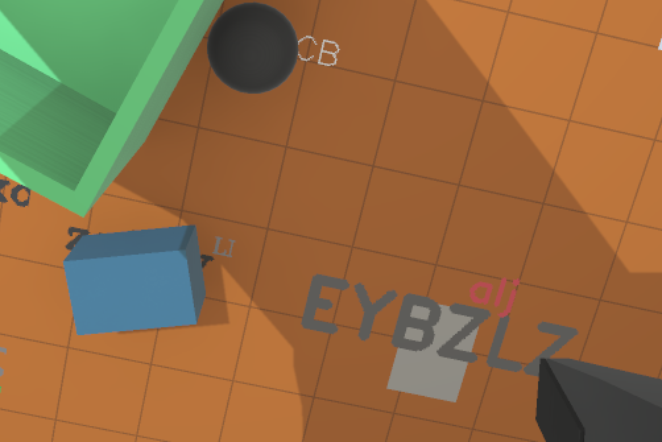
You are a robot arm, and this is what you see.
Tell me the up/down offset of the ball relative to the end effector's line of sight in the wrist image.
Up 39 mm
From the fingertips, how far forward (along the gripper axis) is the block?
109 mm
Left or right of the gripper: the block?
Left
Am I, at my fingertips, closer than 54 mm to the point at (195,284)? Answer yes or no.
No
Verify: TCP axis passes within 20 mm of the point at (177,182). Answer yes or no.
No
